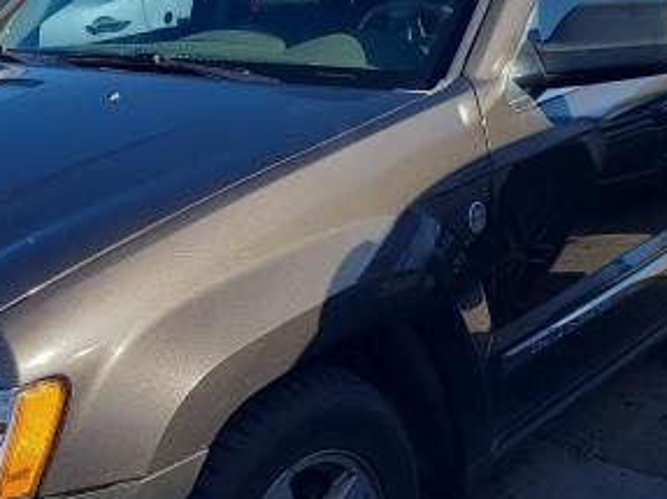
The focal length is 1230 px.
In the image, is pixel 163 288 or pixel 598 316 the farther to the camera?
pixel 598 316

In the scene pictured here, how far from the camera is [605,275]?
335 centimetres

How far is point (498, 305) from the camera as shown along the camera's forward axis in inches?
113

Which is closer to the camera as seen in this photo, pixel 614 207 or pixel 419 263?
pixel 419 263

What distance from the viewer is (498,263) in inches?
111

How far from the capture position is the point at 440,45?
2896mm

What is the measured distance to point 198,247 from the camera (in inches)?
83.5

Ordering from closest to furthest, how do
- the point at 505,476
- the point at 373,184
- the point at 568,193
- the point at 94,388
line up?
the point at 94,388 → the point at 373,184 → the point at 568,193 → the point at 505,476

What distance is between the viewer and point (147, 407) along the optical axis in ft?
6.43

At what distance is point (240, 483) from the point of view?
2.13m

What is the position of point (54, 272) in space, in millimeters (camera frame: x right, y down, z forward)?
(-454, 37, 1963)

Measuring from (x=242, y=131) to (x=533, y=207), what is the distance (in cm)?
78

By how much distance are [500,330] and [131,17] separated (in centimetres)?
145

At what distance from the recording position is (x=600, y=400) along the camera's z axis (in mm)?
4420

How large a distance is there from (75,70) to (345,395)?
49.7 inches

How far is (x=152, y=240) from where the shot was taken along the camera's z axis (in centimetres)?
208

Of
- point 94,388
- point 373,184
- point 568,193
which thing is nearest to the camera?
point 94,388

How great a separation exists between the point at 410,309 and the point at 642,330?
1.39 m

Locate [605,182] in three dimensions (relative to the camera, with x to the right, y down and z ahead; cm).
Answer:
(69, -17, 323)

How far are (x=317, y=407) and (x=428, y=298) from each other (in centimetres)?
41

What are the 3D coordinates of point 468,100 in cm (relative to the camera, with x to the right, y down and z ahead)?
(29, -33, 277)

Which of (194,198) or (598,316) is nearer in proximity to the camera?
(194,198)

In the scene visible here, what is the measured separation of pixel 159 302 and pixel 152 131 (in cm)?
64
